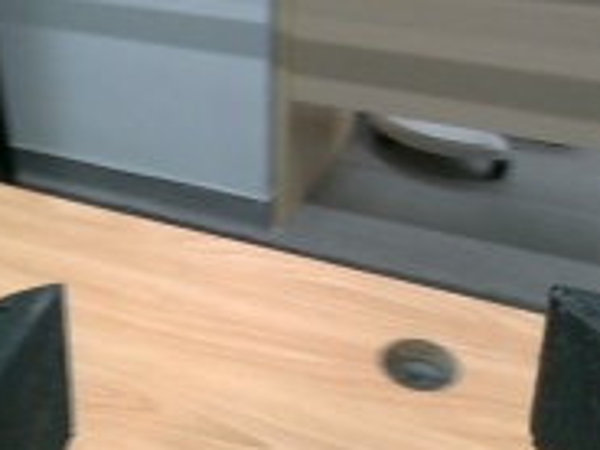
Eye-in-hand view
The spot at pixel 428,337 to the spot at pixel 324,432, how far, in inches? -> 4.5 in.
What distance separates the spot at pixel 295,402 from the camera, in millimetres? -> 421 mm.
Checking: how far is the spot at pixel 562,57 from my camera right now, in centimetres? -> 135.1 cm.
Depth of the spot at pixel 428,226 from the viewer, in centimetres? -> 174.5 cm.
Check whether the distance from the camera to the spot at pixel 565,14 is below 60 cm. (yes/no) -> No.
